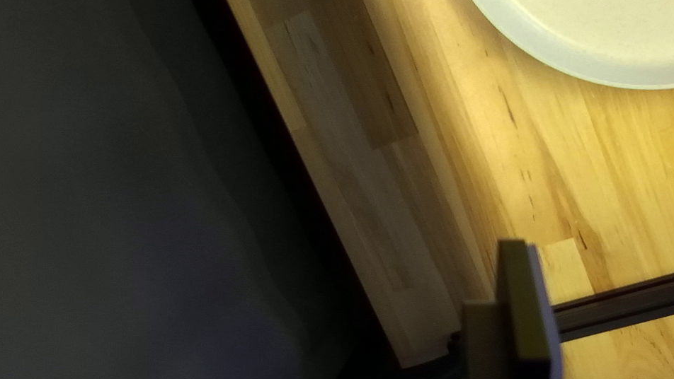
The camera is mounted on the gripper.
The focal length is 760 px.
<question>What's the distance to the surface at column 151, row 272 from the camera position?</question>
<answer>The surface at column 151, row 272 appears at a camera distance of 49.6 centimetres.</answer>
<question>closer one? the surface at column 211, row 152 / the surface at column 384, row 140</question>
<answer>Of the surface at column 211, row 152 and the surface at column 384, row 140, the shallower in depth is the surface at column 384, row 140.</answer>
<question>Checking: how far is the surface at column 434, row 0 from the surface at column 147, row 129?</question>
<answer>The distance separating the surface at column 434, row 0 and the surface at column 147, row 129 is roughly 22.1 centimetres.</answer>
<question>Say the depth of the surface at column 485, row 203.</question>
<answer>The depth of the surface at column 485, row 203 is 49.2 centimetres.</answer>
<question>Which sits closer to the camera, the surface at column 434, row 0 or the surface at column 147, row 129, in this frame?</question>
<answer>Of the surface at column 434, row 0 and the surface at column 147, row 129, the one in front from the camera's view is the surface at column 434, row 0.</answer>
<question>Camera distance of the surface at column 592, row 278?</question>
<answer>The surface at column 592, row 278 lies at roughly 48.3 centimetres from the camera.</answer>
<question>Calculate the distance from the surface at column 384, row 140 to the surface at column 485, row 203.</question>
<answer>As the crow flies, the surface at column 384, row 140 to the surface at column 485, row 203 is 7.8 centimetres.</answer>
